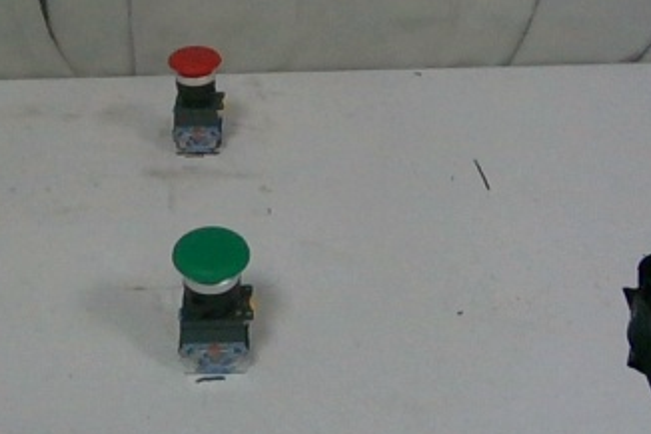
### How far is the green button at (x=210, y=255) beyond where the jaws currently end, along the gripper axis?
Projected onto the approach axis, the distance from the fingertips to the green button at (x=210, y=255) comes to 0.223 m.

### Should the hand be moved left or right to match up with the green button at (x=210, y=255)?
Aligning the TCP with the green button at (x=210, y=255) requires a shift to the left.

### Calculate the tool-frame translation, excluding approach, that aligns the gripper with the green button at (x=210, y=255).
The sideways and vertical offset from the gripper's axis to the green button at (x=210, y=255) is 0.011 m to the left and 0.178 m down.

